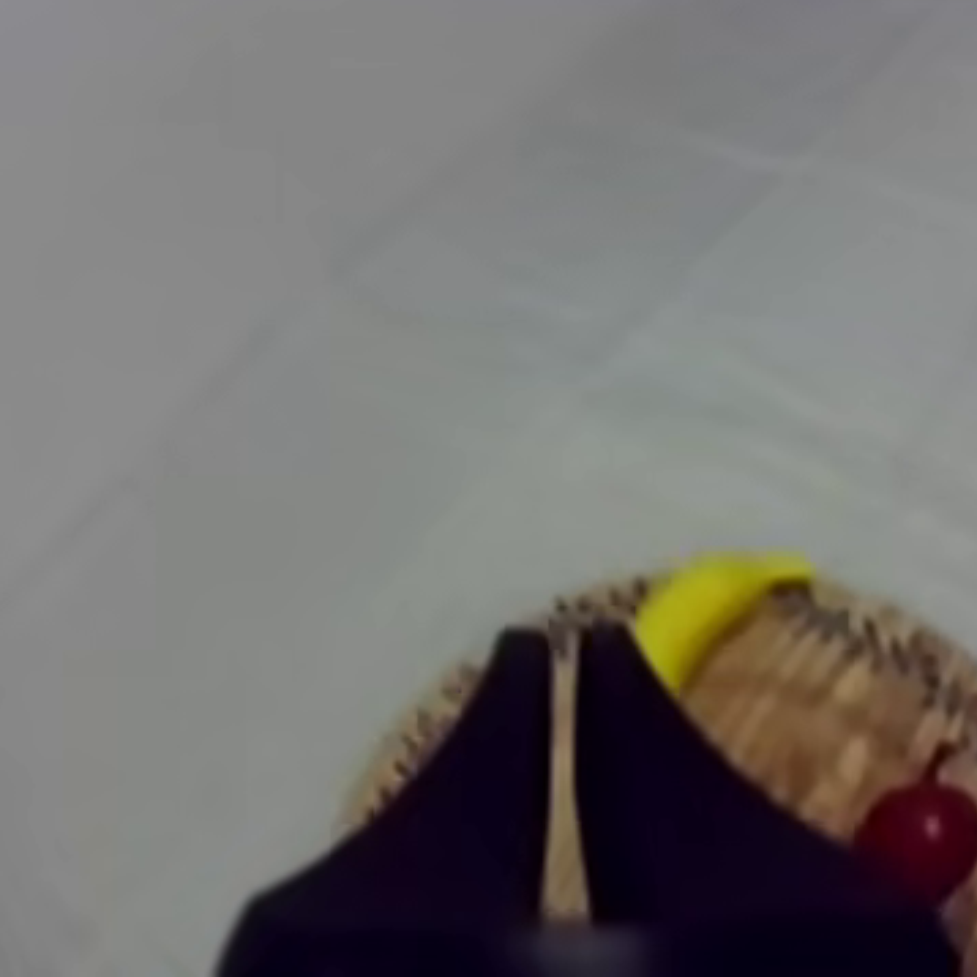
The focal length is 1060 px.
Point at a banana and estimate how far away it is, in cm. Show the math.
Location: (705, 596)
Endpoints: (686, 565), (734, 621)
Span in the image = sqrt((734 - 686)^2 + (621 - 565)^2) = 74 px
Physical span: about 3.4 cm
Distance from the camera = focal length * physical span / span in the image = 1060 * 3.4 / 74 = 48.7 cm
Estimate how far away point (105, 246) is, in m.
0.593
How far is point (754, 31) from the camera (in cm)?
84.5
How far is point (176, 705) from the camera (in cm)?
54.7
